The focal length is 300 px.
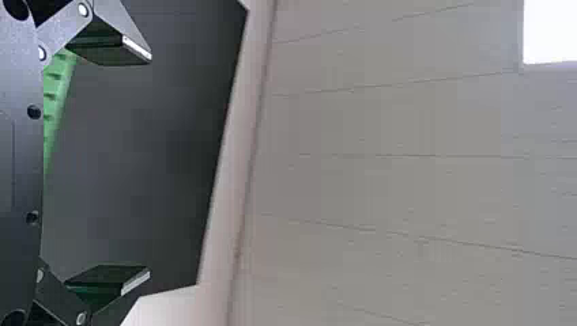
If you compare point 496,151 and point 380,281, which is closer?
point 496,151

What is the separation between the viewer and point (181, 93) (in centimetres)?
104.8

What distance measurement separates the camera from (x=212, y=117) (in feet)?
3.89

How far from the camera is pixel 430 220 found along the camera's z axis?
1.04m

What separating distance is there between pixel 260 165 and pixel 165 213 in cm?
53.8

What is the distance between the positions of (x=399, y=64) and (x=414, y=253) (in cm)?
74.4

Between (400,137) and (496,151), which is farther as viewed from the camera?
(400,137)

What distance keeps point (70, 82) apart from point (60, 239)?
1.338 feet

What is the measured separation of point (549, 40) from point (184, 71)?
1244mm

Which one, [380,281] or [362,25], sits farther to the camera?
[362,25]

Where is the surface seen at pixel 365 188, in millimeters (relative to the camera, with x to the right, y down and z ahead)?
(300, 89, 1169)

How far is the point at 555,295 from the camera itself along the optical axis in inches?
33.19

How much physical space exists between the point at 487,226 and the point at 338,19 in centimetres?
107.2

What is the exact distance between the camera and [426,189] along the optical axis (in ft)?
3.48

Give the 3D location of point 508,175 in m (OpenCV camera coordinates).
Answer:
(0.713, 0.033, 0.950)

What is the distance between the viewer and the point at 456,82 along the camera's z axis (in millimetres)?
1079

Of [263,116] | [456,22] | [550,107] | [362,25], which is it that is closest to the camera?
[550,107]

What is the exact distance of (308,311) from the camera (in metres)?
1.19

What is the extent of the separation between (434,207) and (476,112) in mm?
368

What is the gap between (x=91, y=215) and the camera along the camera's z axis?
2.661ft

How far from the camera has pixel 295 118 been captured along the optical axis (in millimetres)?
1390

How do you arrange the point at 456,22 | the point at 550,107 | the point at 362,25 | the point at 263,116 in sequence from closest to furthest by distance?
1. the point at 550,107
2. the point at 456,22
3. the point at 362,25
4. the point at 263,116

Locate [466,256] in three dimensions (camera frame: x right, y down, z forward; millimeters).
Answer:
(583, 300, 965)
